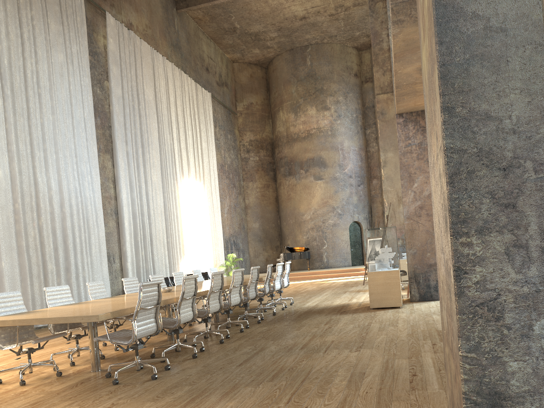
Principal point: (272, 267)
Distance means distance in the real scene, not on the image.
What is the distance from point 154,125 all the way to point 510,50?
15108 millimetres

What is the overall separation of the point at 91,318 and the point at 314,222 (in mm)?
19756

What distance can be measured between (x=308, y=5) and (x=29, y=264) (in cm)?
1603

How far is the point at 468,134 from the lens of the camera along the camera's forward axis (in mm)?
2107

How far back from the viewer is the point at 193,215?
18134 millimetres

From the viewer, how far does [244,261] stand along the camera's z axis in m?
24.1

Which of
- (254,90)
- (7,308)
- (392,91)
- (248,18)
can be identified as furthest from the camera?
(254,90)

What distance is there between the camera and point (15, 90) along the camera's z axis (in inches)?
395

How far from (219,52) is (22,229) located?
1645 cm

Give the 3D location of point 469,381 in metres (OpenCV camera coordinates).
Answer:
(0.91, 0.53, 2.15)

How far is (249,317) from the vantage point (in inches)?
368

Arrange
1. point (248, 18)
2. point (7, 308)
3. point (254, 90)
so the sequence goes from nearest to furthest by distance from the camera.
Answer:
point (7, 308), point (248, 18), point (254, 90)

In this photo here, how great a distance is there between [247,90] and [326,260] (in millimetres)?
10010

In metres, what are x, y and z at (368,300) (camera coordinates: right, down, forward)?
(2.18, 0.76, 10.48)

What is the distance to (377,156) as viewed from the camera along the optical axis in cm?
2455

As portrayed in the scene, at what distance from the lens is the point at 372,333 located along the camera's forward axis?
252 inches

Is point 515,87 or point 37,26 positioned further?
point 37,26

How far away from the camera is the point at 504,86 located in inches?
81.0

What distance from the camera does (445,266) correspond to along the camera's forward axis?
98.6 inches

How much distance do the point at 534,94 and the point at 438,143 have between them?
19.0 inches

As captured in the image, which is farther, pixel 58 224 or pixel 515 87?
pixel 58 224

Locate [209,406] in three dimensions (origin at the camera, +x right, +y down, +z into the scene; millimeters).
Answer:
(-509, 1134, 3810)

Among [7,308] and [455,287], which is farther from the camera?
[7,308]
